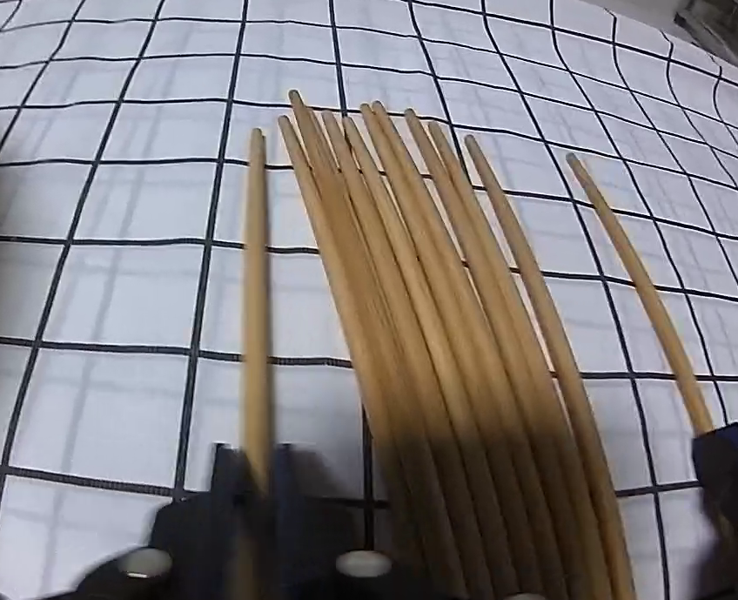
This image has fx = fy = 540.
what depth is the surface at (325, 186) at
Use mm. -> 181 millimetres
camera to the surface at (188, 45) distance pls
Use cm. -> 22.6 centimetres
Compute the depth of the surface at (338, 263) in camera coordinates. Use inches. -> 6.4 inches
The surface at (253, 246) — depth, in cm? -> 16.2 centimetres
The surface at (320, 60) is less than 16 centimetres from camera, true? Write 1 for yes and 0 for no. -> 0
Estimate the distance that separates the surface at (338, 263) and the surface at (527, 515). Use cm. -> 9.1 centimetres
